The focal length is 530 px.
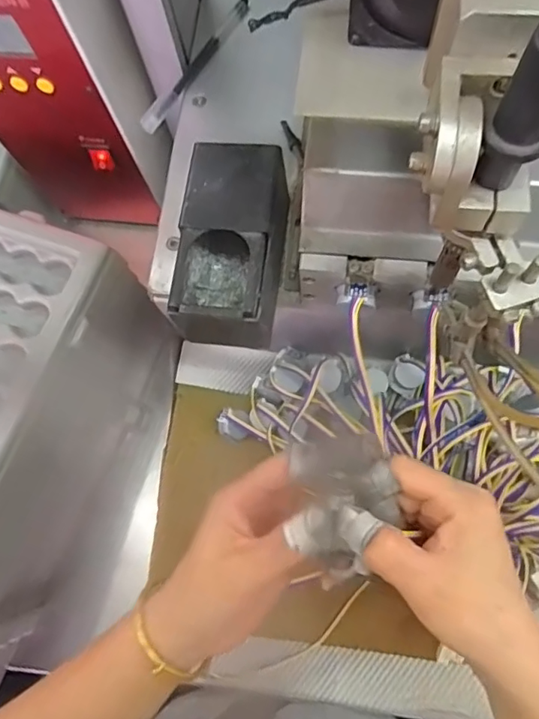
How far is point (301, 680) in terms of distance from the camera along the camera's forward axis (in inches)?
15.68

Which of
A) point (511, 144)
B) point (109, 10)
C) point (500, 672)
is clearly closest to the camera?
point (511, 144)

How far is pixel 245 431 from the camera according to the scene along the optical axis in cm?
43.5

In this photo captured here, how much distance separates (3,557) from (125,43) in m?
0.39

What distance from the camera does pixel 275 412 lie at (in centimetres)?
43.7

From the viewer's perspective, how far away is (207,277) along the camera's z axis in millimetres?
351

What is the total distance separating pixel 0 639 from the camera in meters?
0.41

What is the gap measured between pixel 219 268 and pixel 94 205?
291mm

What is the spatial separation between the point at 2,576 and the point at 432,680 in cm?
33.0

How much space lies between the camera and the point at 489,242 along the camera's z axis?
208 mm

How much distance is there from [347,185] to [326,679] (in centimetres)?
35.4

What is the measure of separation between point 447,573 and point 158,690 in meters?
0.17

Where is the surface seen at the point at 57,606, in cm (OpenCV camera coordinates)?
(-19.7, 23.0, 49.6)

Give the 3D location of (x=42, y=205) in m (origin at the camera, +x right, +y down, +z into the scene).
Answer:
(-0.238, -0.161, 0.557)

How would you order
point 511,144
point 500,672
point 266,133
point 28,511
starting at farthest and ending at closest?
1. point 266,133
2. point 28,511
3. point 500,672
4. point 511,144

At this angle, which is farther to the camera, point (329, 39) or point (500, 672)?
point (329, 39)

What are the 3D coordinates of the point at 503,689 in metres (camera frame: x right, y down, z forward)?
(0.105, 0.148, 0.236)

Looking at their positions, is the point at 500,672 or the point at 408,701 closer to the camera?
the point at 500,672

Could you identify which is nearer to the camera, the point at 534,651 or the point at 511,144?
the point at 511,144

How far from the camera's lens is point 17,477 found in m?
0.37

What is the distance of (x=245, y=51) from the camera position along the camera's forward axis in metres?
0.44

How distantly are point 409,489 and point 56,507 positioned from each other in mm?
315

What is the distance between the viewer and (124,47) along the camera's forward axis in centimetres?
38.7
